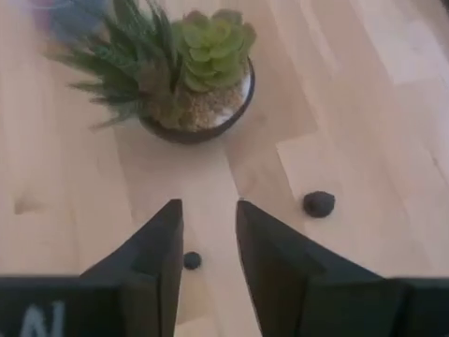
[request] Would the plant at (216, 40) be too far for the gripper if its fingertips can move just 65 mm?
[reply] Yep
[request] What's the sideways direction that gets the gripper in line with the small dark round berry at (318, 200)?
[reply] Right
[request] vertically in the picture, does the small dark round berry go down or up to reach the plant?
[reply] Up
